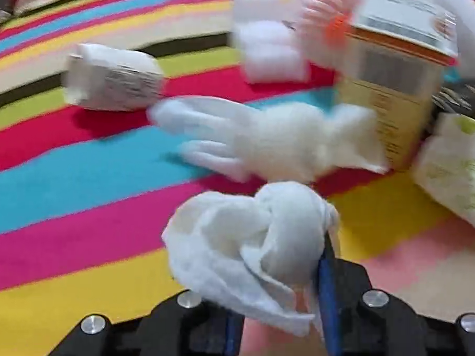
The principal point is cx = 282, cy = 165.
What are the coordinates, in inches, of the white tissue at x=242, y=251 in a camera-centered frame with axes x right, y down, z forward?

-0.5, 1.0, 3.5

